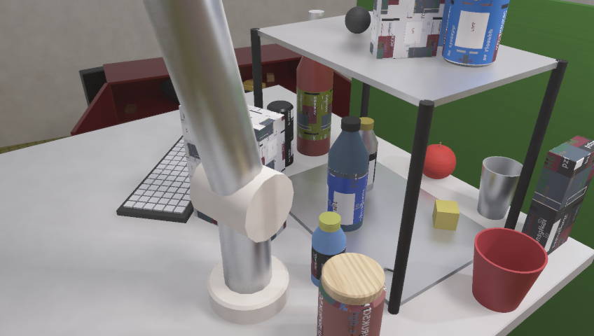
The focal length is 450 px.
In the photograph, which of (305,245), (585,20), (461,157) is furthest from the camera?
(461,157)

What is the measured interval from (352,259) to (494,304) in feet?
0.778

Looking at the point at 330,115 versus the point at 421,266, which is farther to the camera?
the point at 330,115

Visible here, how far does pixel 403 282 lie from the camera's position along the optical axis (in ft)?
1.914

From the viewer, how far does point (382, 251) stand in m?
0.710

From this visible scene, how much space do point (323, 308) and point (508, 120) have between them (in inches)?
33.16

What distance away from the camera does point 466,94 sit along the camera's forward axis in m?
0.492

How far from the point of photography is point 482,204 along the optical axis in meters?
0.793

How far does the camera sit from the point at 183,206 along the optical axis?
80.0 cm

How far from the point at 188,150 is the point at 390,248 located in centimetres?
36.2

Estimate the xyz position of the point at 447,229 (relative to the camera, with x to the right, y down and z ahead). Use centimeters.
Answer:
(25.5, 10.5, 75.6)

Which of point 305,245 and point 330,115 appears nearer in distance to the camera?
point 305,245

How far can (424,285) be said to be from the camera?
2.126ft

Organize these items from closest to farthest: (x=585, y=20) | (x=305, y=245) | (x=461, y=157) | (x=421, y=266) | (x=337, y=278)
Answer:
(x=337, y=278) → (x=421, y=266) → (x=305, y=245) → (x=585, y=20) → (x=461, y=157)

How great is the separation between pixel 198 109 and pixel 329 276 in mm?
229

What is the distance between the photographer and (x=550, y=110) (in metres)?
0.608

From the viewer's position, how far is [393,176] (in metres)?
0.904

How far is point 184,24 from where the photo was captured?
377 millimetres

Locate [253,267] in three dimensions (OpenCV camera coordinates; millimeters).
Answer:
(-56, 127, 576)

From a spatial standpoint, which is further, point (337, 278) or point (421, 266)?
point (421, 266)

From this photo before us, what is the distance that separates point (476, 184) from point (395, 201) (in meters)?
0.541

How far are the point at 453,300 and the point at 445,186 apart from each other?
0.303m

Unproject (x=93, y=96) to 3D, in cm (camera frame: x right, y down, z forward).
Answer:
(-88.5, -31.2, 194.8)
